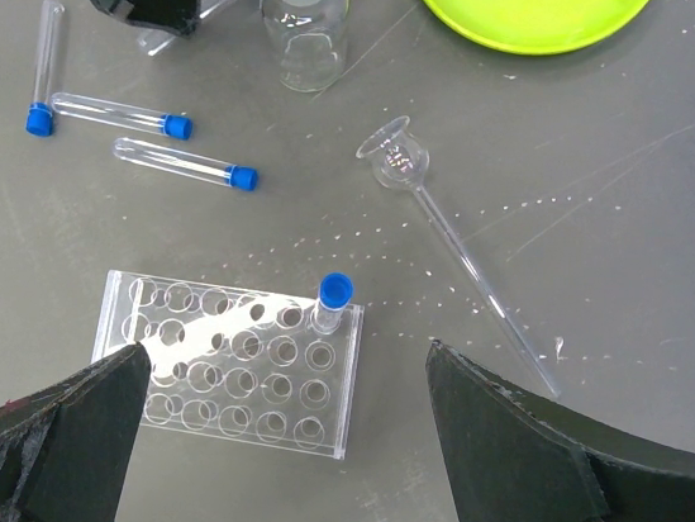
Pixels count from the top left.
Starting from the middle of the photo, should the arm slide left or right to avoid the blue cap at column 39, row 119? Right
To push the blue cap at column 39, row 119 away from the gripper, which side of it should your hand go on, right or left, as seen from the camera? Right
